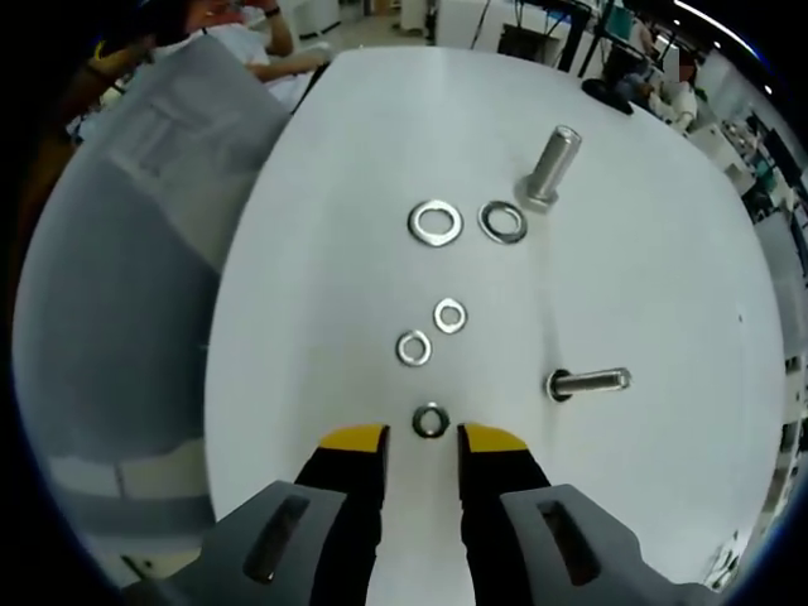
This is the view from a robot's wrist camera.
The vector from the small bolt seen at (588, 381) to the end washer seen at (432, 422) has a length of 8.0cm.
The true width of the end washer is 1.9cm.
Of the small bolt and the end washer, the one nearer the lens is the small bolt.
